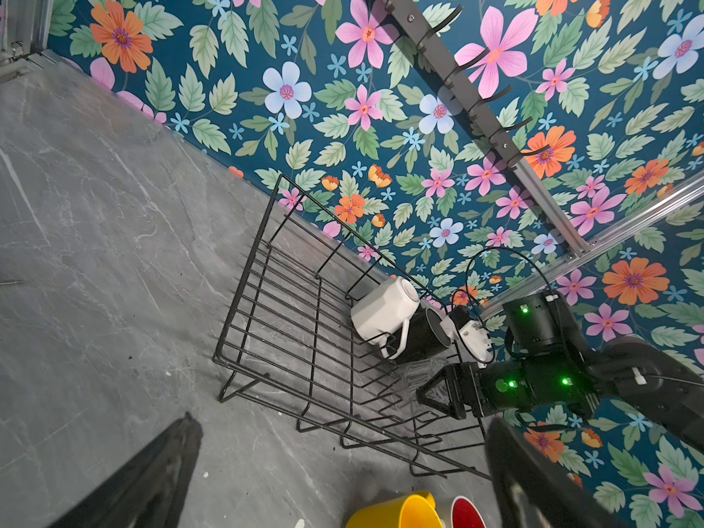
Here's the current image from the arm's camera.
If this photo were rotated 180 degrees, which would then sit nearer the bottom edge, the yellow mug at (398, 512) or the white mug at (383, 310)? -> the white mug
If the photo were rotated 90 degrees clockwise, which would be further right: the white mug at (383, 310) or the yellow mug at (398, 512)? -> the white mug
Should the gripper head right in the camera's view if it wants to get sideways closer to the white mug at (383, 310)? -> yes
